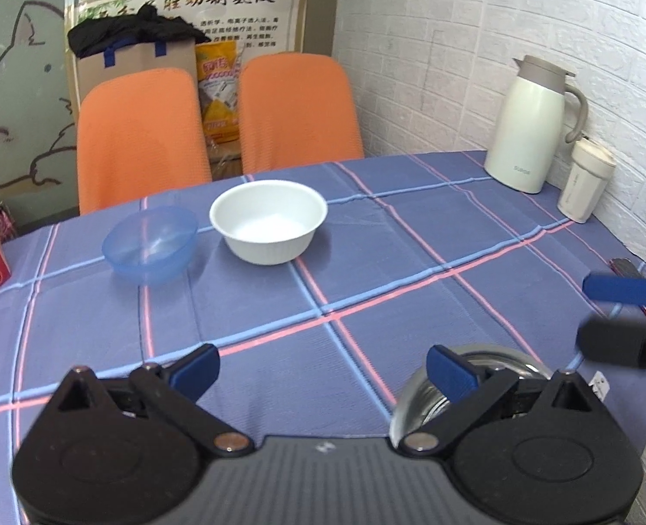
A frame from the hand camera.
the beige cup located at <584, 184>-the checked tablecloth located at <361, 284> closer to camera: the checked tablecloth
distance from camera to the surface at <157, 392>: 3.0 inches
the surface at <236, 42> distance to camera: 40.2 inches
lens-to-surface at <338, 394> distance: 8.7 inches
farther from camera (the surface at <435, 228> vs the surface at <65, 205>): the surface at <65, 205>
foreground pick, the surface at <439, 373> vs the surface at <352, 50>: the surface at <439, 373>
